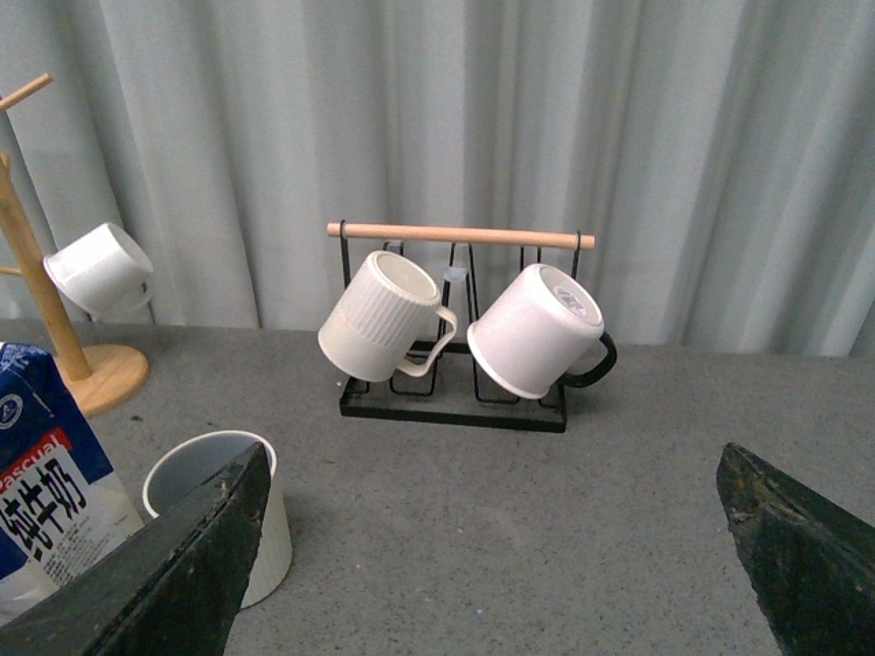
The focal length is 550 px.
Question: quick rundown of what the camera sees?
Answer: A grey tabletop in front of a grey curtain, with white mugs on a black rack and a wooden stand, a white cup on the table, a blue and white carton at the left, and two dark gripper fingers in the foreground.

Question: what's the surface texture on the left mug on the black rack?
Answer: ribbed, fine raised lines

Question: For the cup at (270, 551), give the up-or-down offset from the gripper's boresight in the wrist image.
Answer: 9.4 in down

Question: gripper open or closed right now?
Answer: wide open

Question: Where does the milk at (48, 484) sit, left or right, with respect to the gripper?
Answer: left

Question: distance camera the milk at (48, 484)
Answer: 11.1 in

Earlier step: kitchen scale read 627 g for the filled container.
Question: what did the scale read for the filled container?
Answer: 627 g

